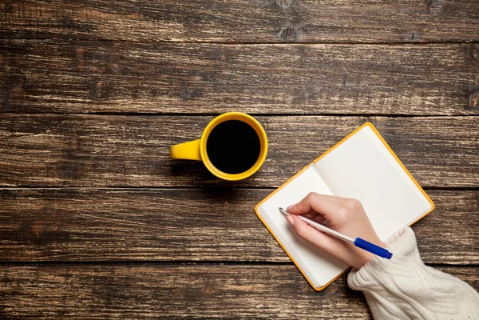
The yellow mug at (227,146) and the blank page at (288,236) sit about 14.6 centimetres from each other.
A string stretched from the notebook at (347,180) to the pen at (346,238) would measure 8.8 centimetres.
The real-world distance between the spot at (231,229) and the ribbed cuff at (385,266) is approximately 19.8 centimetres.
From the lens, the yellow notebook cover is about 79.5 centimetres away.
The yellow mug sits 74.4 centimetres from the camera.
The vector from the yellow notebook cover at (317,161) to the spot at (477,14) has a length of 28.5 centimetres.
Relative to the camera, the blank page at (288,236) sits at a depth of 79.4 centimetres.
